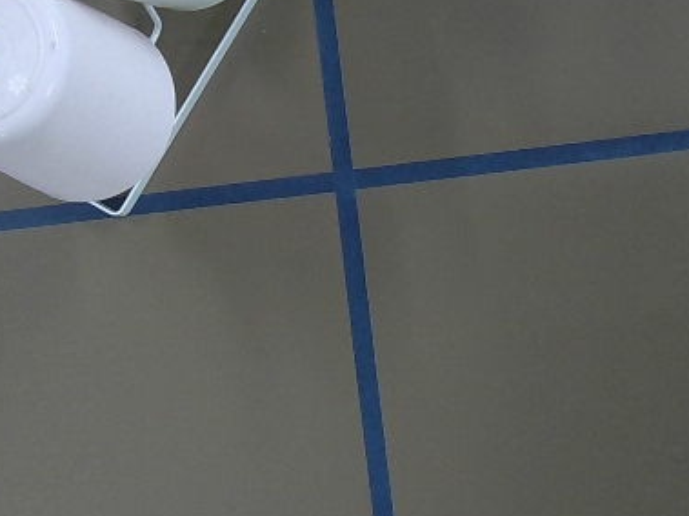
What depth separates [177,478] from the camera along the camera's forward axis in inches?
16.48

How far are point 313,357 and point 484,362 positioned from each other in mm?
83

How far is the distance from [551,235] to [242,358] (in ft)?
0.535

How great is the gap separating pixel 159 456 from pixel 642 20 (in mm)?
320

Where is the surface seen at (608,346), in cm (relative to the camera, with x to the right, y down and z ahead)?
(12.7, 4.2, 42.0)

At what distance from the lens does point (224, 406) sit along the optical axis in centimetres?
41.8

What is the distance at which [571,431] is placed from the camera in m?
0.420

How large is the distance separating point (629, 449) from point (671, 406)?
0.029 metres

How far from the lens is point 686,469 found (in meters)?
0.420

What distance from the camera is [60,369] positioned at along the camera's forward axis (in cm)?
41.8

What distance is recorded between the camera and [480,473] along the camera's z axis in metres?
0.420

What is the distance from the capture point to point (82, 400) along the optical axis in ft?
1.371

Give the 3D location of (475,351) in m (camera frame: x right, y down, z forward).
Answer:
(0.063, 0.045, 0.419)

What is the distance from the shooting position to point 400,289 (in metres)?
0.419

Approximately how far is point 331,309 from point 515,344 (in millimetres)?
91

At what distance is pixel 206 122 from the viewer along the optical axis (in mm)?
417

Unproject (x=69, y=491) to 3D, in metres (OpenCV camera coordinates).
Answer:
(-0.136, 0.116, 0.418)

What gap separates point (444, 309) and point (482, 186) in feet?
0.208

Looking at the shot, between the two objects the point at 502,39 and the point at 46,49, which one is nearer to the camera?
the point at 46,49

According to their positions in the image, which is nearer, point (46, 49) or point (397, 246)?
point (46, 49)

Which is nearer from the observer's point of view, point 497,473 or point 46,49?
point 46,49
